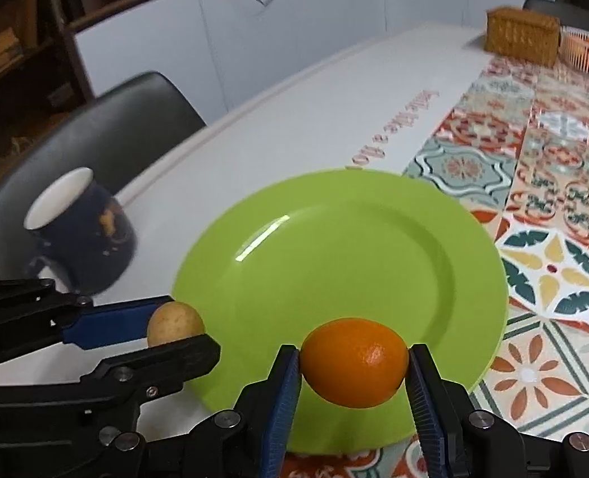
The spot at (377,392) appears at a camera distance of 10 cm.
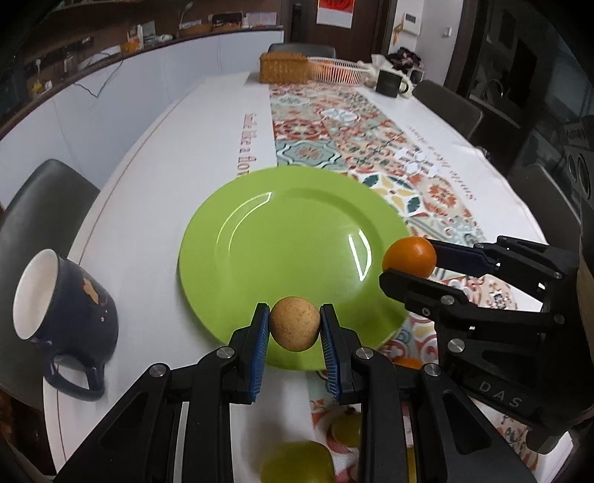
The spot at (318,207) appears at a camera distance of 24 cm.
